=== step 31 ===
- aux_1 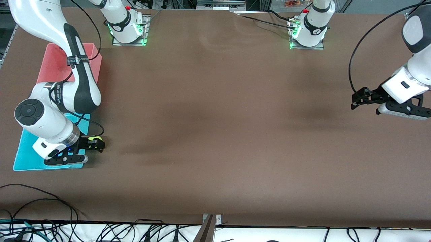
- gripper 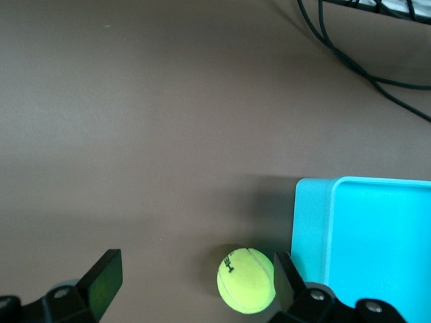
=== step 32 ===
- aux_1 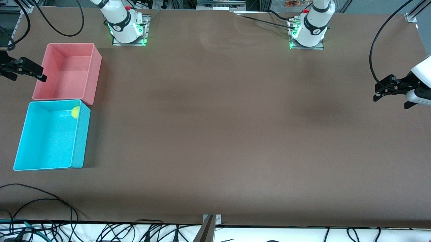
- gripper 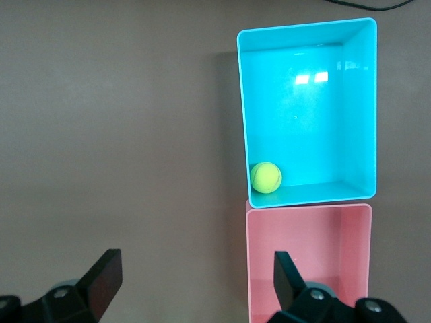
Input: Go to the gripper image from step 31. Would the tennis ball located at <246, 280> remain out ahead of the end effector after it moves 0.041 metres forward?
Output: yes
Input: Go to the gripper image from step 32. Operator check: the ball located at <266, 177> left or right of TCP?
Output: right
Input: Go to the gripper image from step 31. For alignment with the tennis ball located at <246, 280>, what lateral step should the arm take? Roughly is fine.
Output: 0.04 metres right
